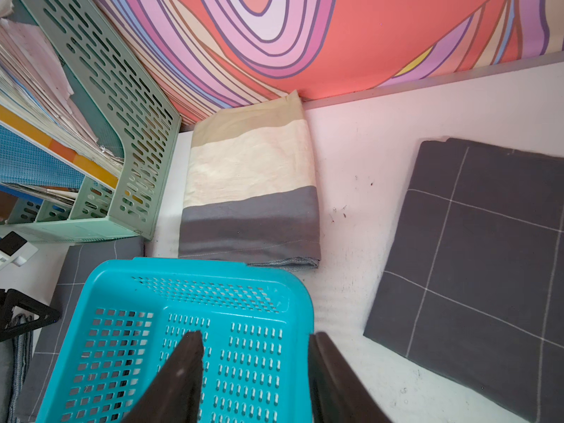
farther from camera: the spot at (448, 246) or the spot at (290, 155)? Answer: the spot at (290, 155)
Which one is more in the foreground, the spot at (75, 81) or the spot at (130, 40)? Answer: the spot at (75, 81)
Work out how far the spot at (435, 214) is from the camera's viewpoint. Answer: 29.6 centimeters
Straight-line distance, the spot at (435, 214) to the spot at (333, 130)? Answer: 18.1 centimeters
